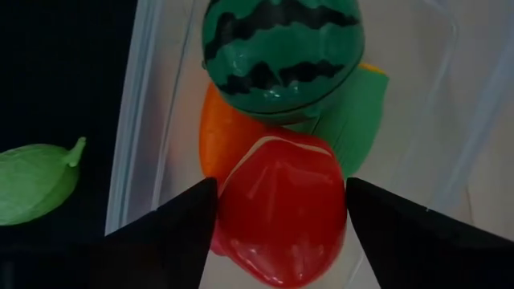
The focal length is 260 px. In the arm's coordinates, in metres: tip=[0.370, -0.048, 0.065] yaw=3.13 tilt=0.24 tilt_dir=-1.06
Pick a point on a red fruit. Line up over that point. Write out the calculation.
Red fruit: at (283, 211)
Spot straight below the gripper: (283, 192)
Offset right in the image ≈ 0.001 m
Offset up in the image ≈ -0.004 m
Image right, in the arm's axes = (cos(yaw), sin(yaw)) = (cos(3.13), sin(3.13)) = (-1.000, 0.012)
Image up, in the arm's axes = (-sin(yaw), cos(yaw)) = (-0.012, -1.000)
Move = offset right × image right + offset up × image up = 0.001 × (-1.000, 0.012) + (-0.004) × (-0.012, -1.000) = (-0.001, 0.004) m
New position = tip + move = (0.370, -0.048) + (-0.001, 0.004) = (0.369, -0.044) m
Distance to move = √((-0.001)² + 0.004²) = 0.004 m
Already lined up (within 0.02 m)? 0.004 < 0.02, so yes
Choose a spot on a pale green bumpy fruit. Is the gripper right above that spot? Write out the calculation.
Pale green bumpy fruit: at (38, 165)
Spot straight below the gripper: (283, 192)
Offset right in the image ≈ -0.151 m
Offset up in the image ≈ 0.001 m
Image right, in the arm's axes = (cos(yaw), sin(yaw)) = (cos(3.13), sin(3.13)) = (-1.000, 0.012)
Image up, in the arm's axes = (-sin(yaw), cos(yaw)) = (-0.012, -1.000)
Move = offset right × image right + offset up × image up = -0.151 × (-1.000, 0.012) + 0.001 × (-0.012, -1.000) = (0.151, -0.003) m
New position = tip + move = (0.370, -0.048) + (0.151, -0.003) = (0.521, -0.051) m
Distance to move = √(0.151² + (-0.003)²) = 0.151 m
Lined up (within 0.02 m)? 0.151 ≥ 0.02, so no
